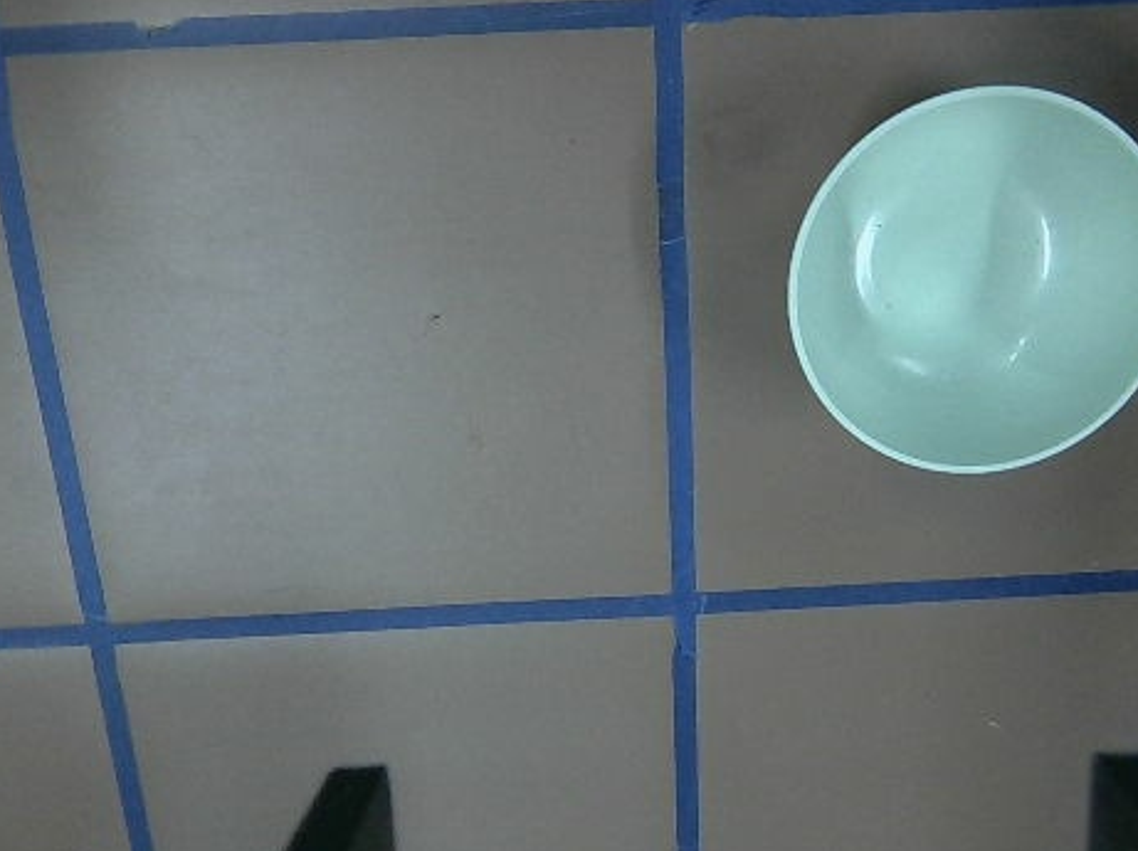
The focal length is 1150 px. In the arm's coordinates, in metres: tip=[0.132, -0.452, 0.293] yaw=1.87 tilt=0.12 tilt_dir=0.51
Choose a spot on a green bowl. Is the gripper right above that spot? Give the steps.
Green bowl: at (986, 275)
Where the gripper would land: (661, 350)
Offset right in the picture ~ 0.125 m
Offset up in the picture ~ 0.027 m
Picture right, in the arm's axes = (cos(yaw), sin(yaw)) = (cos(1.87), sin(1.87)) = (-0.295, 0.956)
Picture up, in the arm's axes = (-sin(yaw), cos(yaw)) = (-0.956, -0.295)
Move = offset right * picture right + offset up * picture up = 0.125 * (-0.295, 0.956) + 0.027 * (-0.956, -0.295) = (-0.063, 0.112) m
New position = tip + move = (0.132, -0.452) + (-0.063, 0.112) = (0.069, -0.340) m
Distance to move = sqrt((-0.063)**2 + 0.112**2) = 0.129 m
Lined up (within 0.02 m)? 0.129 >= 0.02, so no
